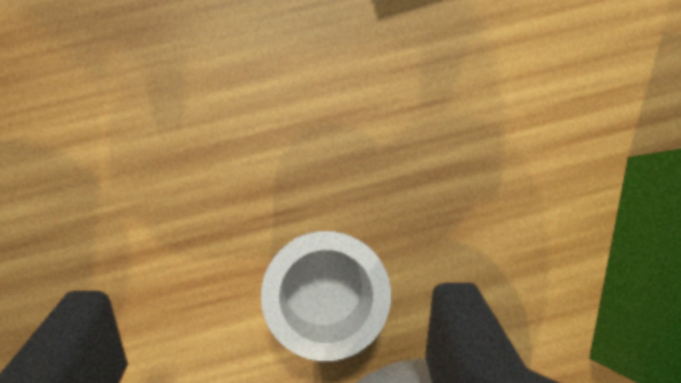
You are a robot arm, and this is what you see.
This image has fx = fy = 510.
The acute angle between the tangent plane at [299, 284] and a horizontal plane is 0°.
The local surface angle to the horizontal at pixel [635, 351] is 90°.
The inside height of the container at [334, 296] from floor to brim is 0.02 metres.
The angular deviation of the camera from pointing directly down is 5°.
